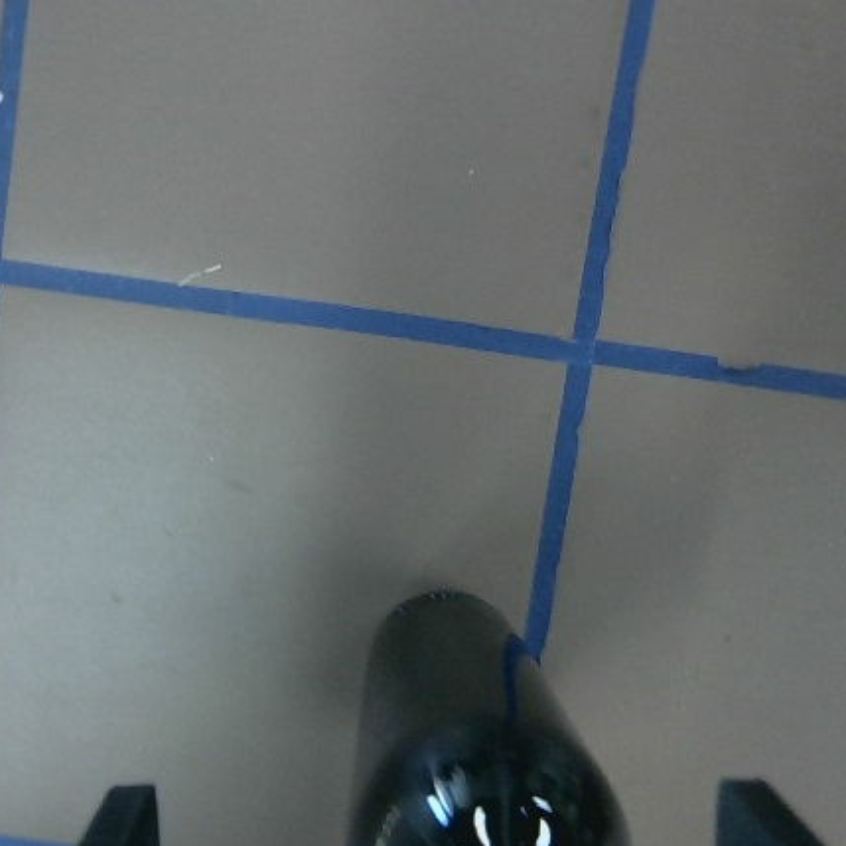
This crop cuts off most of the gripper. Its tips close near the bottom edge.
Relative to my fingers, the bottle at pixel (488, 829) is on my right.
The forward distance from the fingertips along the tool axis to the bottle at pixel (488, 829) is 4.4 cm.
